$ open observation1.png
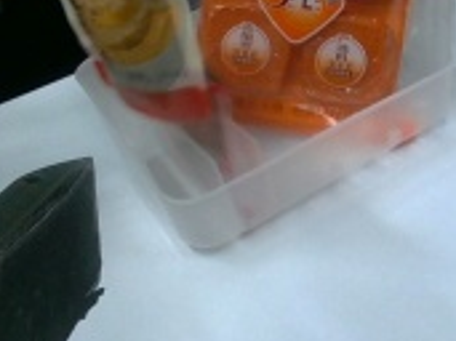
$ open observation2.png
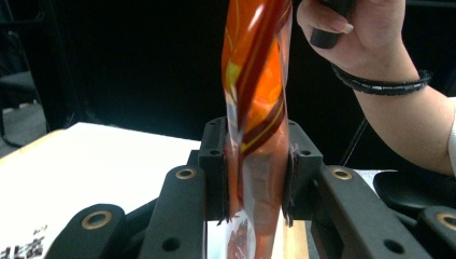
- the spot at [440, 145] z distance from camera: 12 inches
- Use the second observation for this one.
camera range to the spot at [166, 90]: 47 inches
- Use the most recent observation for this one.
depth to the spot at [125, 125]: 54 inches
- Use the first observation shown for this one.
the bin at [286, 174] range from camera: 14 inches
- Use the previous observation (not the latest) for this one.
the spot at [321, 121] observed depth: 17 inches
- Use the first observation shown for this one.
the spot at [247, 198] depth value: 14 inches
